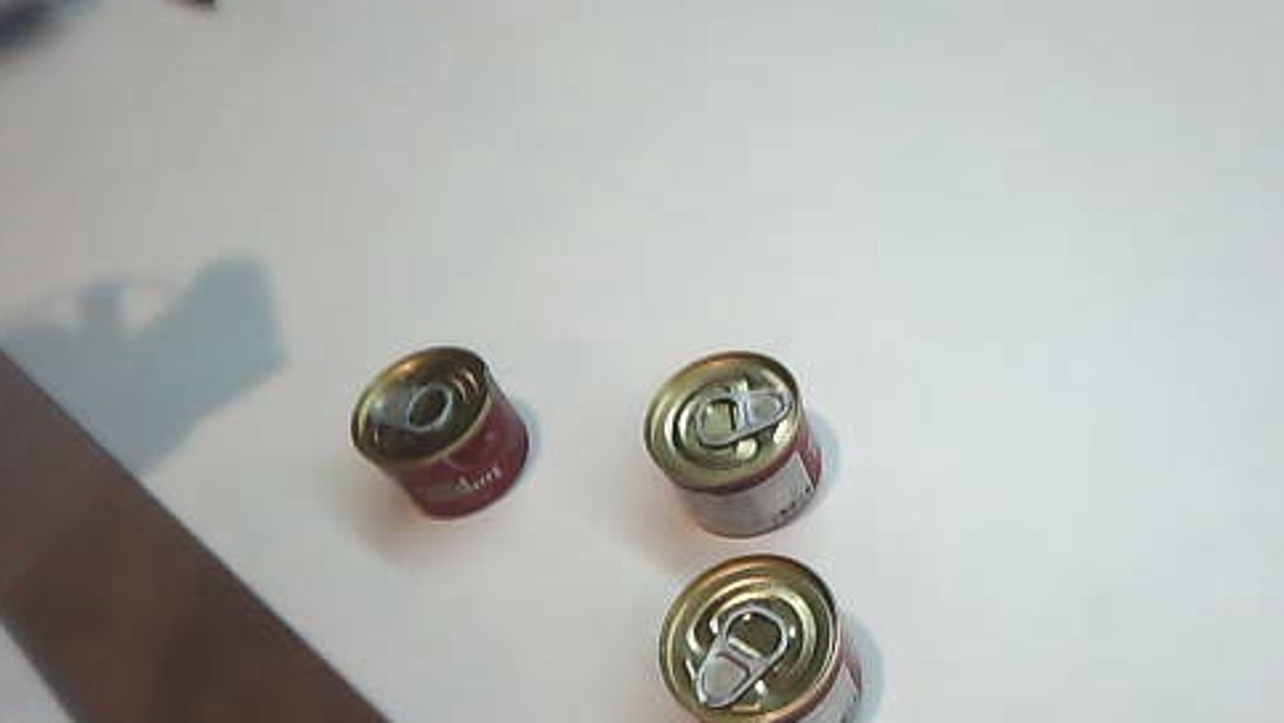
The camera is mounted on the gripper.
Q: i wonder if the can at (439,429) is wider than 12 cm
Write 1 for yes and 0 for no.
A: 0
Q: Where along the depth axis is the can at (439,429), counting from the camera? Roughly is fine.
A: The estimated depth of the can at (439,429) from the camera is 43 cm.
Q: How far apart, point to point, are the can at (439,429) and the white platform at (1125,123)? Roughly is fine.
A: The estimated distance from the white platform at (1125,123) to the can at (439,429) is 29 cm.
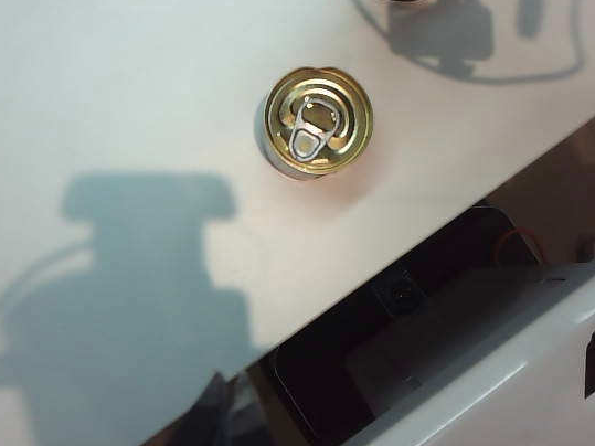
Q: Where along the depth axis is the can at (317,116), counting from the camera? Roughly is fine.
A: The estimated depth of the can at (317,116) from the camera is 25 cm.
